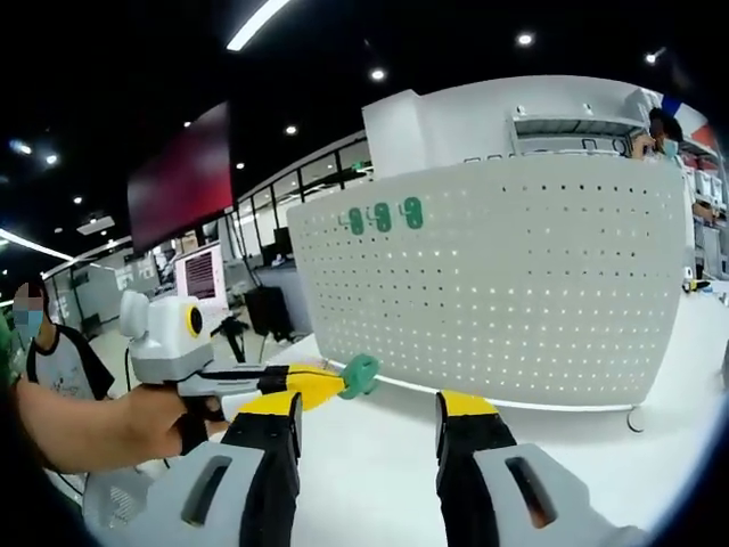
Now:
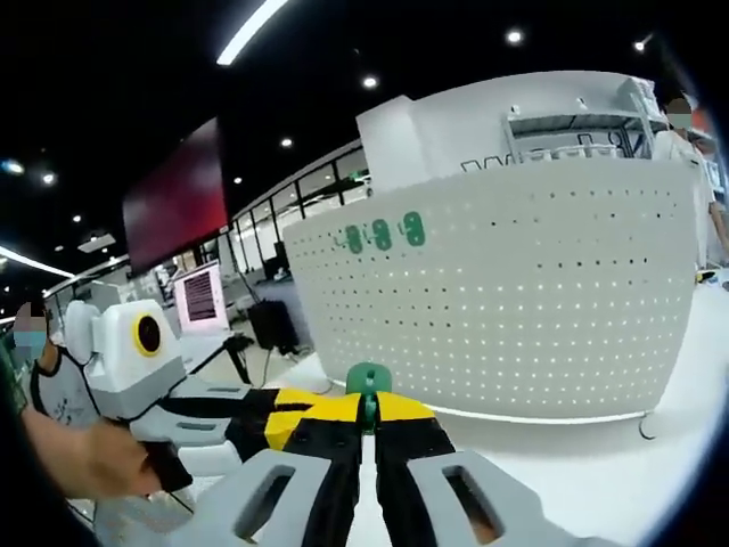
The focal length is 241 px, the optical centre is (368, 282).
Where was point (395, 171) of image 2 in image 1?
[398, 162]
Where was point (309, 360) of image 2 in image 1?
[306, 341]
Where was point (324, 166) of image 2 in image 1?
[326, 156]
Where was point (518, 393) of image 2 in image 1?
[507, 376]
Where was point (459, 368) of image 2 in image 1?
[451, 349]
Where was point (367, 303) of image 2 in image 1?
[365, 283]
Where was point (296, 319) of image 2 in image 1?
[292, 304]
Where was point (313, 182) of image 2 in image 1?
[315, 171]
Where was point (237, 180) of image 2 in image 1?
[240, 166]
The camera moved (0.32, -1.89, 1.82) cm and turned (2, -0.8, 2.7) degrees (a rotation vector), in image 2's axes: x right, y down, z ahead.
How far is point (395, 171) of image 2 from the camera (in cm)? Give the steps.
Same point in image 1: (398, 162)
Lens distortion: too large to triangulate
Estimated depth ≈ 249.9 cm
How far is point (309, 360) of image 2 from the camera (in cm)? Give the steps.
Same point in image 1: (306, 341)
Lens distortion: small
With the camera's turn undone = (306, 341) rotated by (-2, 0.8, -2.7) degrees = (312, 353)
Disparity in y = 353 - 360 = -7 px, too small to triangulate
Estimated depth ≈ 66.3 cm
